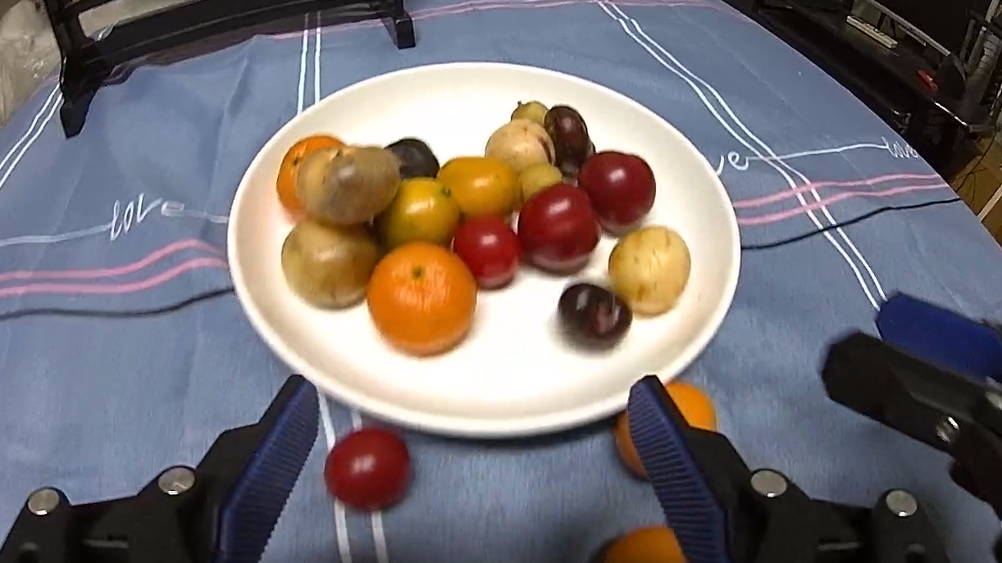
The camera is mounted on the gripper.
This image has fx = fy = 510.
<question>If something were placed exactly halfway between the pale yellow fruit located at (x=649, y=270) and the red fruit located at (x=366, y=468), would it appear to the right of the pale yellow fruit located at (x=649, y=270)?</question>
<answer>no</answer>
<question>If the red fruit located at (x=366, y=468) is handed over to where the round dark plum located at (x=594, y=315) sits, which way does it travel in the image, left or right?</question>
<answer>right</answer>
